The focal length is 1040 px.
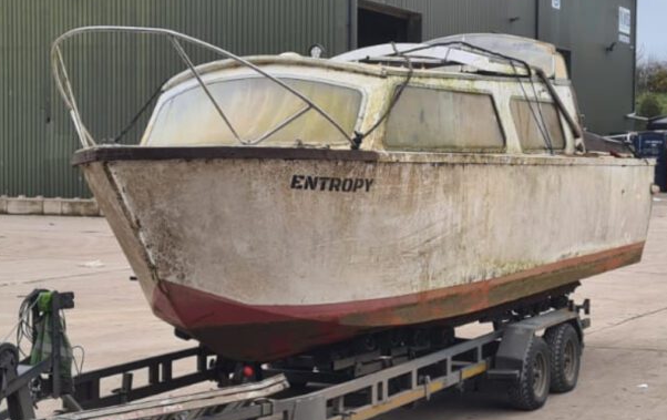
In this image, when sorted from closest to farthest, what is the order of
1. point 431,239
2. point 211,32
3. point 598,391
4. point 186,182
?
point 186,182
point 431,239
point 598,391
point 211,32

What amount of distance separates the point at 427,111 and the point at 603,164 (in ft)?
8.24

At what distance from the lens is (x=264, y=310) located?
19.9 feet

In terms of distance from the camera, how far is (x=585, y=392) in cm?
897

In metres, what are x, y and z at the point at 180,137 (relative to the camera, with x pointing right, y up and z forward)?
(-1.06, 0.50, 7.14)

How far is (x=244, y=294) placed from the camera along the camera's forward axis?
19.7 ft

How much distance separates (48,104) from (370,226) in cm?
2640

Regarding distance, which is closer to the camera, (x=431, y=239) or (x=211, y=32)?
(x=431, y=239)

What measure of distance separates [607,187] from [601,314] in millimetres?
4657

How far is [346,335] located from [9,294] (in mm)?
9518

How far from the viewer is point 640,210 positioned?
391 inches

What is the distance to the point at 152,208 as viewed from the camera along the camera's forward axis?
18.9 ft

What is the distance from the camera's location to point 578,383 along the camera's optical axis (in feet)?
30.6

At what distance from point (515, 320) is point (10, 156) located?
2555 centimetres

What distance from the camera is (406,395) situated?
6.91m

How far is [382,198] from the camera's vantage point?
632cm

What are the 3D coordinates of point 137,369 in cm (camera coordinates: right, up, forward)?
(-130, -106, 693)

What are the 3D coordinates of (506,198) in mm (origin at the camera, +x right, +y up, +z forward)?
(1253, 80, 7508)

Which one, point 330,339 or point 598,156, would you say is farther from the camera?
point 598,156

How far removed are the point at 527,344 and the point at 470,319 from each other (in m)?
0.51

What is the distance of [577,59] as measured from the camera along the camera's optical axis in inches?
1672

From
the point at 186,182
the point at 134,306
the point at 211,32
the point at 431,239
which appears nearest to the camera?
the point at 186,182
